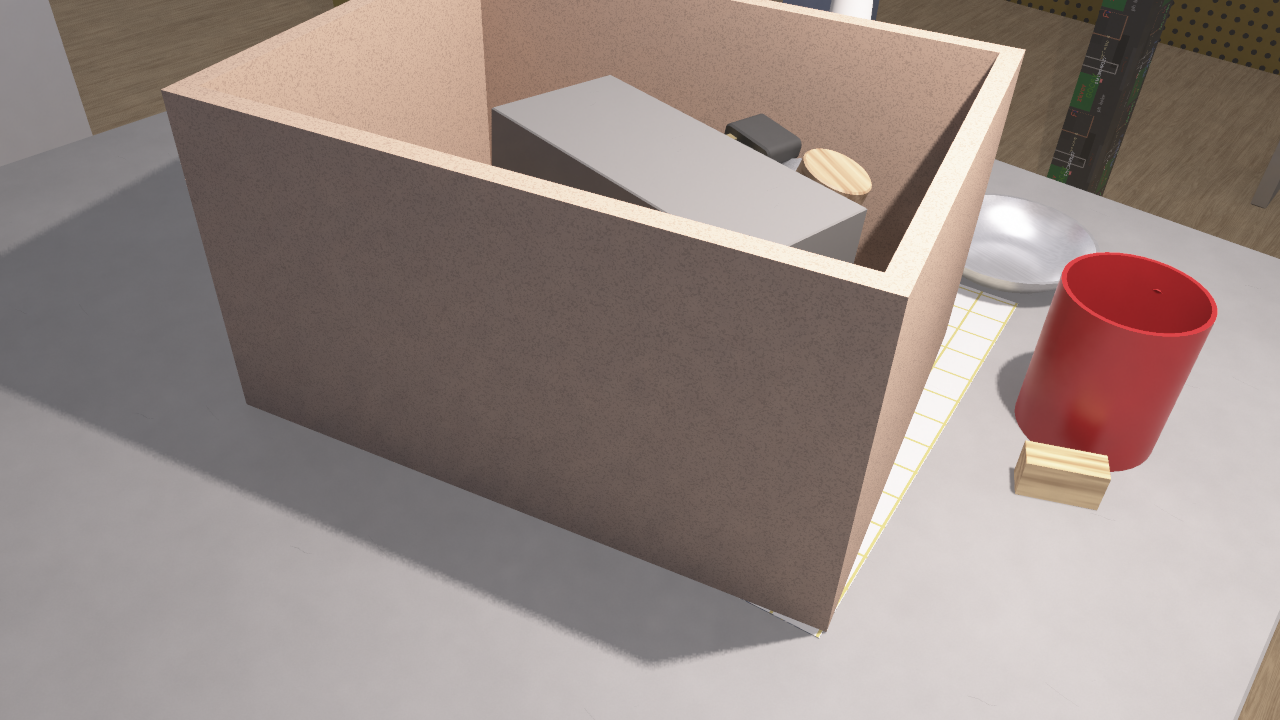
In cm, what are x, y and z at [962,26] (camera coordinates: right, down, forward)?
(105.7, -109.3, 332.5)

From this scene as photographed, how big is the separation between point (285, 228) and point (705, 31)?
31.6cm

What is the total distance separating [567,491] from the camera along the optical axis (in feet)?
1.889

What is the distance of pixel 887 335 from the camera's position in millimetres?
424

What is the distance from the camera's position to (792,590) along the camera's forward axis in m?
0.539

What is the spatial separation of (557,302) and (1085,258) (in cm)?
36.0

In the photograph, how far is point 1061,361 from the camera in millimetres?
630

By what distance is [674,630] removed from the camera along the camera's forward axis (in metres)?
0.545

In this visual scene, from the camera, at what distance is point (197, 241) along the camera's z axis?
825 millimetres

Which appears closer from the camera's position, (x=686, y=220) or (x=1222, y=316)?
(x=686, y=220)

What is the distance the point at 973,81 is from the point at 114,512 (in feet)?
1.909

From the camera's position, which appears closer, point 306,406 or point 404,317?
point 404,317

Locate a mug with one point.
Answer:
(1110, 363)

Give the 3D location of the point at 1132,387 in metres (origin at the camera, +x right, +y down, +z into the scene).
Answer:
(0.296, 0.017, 0.609)

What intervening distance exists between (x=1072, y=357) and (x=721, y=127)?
0.938 feet

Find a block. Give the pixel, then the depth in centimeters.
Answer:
[1061,475], 61.6 centimeters

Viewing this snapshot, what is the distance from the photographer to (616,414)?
522mm

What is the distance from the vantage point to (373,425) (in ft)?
2.043

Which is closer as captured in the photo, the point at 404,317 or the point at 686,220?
the point at 686,220
